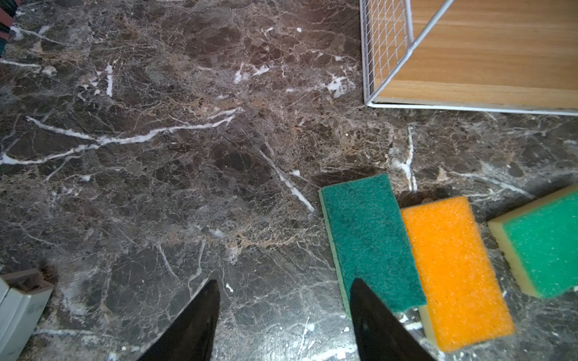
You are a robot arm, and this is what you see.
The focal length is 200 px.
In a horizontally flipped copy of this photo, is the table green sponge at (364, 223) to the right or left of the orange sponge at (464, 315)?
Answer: right
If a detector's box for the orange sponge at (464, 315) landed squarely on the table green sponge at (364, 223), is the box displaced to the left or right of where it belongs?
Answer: left
